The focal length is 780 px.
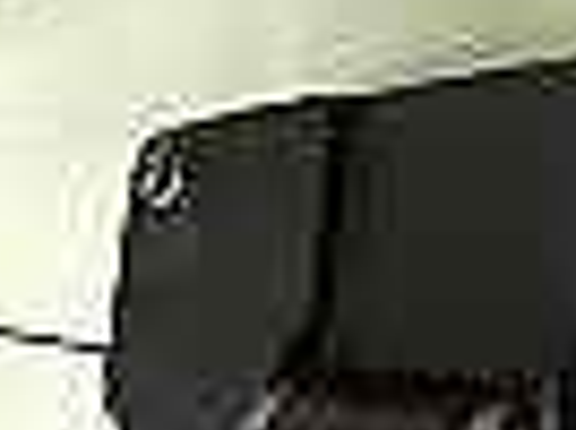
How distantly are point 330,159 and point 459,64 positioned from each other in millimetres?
296

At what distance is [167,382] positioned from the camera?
0.661 metres

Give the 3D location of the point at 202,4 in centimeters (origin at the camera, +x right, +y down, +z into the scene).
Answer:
(-12.0, -29.6, 109.8)

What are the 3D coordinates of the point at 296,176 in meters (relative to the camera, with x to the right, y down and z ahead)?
(0.007, -0.032, 0.641)

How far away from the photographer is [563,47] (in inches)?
31.37

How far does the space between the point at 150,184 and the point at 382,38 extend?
0.356 meters

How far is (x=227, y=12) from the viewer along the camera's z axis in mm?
1065

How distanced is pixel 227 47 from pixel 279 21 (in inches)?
3.51

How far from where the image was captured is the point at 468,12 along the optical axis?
0.858 meters

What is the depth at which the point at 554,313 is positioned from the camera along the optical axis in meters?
0.499

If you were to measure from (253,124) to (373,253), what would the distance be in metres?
0.160

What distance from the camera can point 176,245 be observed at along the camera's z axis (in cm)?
70.5

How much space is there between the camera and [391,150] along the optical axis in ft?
2.101

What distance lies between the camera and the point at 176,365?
674 mm

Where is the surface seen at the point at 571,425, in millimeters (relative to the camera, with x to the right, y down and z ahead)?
(166, 124, 453)

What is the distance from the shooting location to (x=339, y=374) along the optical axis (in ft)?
1.978
